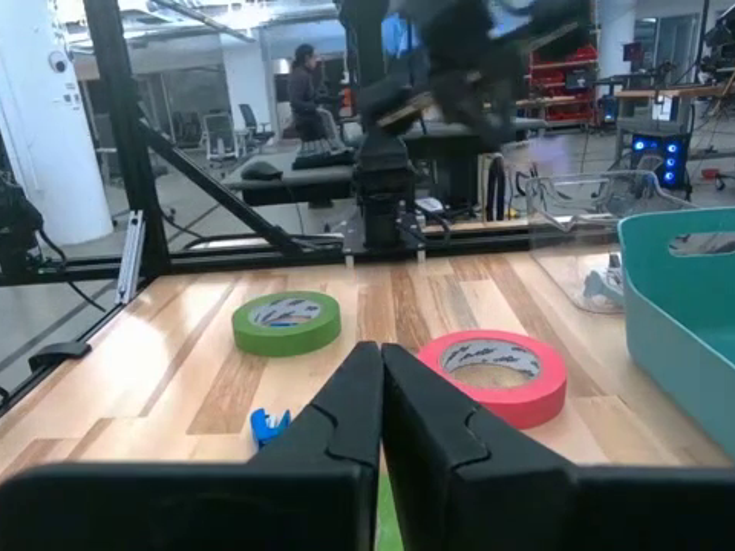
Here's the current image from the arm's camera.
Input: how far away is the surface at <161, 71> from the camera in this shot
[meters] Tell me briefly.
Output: From the viewpoint of this photo, the surface at <161, 71> is 4.42 meters away.
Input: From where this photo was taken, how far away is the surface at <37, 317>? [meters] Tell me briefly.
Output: The camera is separated from the surface at <37, 317> by 2.63 meters.
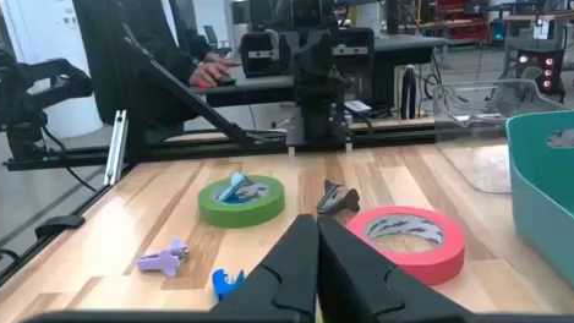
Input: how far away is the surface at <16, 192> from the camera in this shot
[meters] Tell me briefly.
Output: From the viewpoint of this photo, the surface at <16, 192> is 2.81 meters away.
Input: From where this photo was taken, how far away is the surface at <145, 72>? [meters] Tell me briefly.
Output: The camera is separated from the surface at <145, 72> by 0.78 meters.
